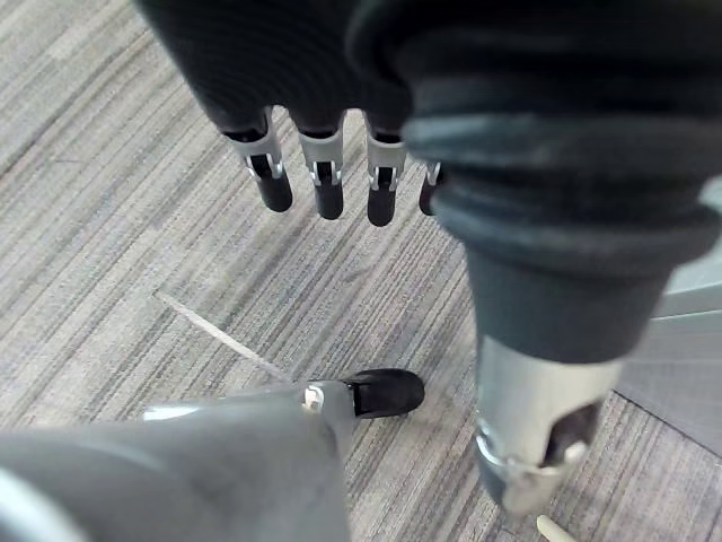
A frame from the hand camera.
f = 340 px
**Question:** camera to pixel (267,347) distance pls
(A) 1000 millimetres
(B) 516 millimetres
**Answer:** (B)

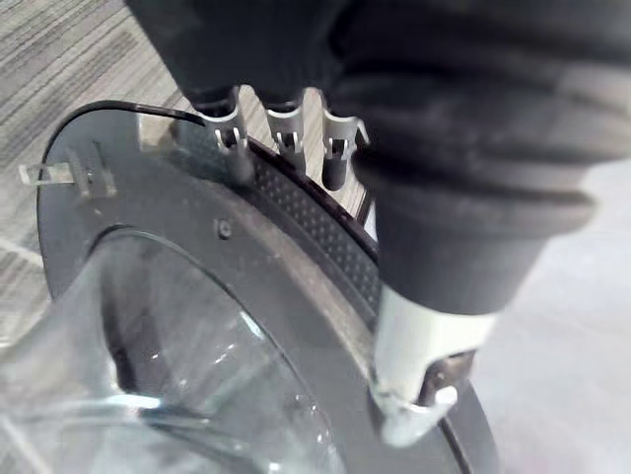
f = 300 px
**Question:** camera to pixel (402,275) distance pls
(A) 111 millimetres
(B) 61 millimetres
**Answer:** (B)

